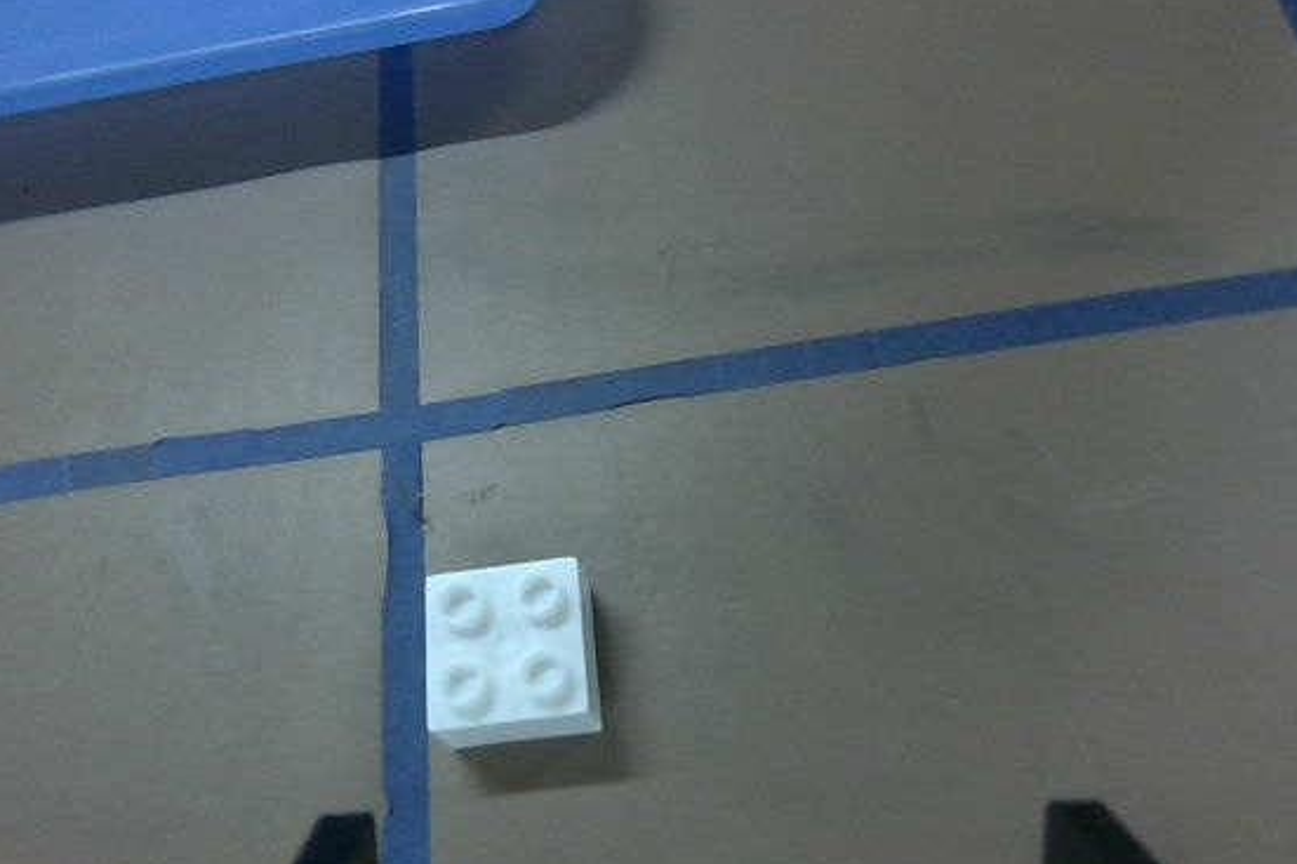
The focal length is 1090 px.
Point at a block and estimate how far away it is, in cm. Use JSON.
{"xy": [511, 676], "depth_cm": 21.3}
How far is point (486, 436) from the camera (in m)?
0.259
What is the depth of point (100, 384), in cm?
28.1
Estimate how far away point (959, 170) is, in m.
0.270
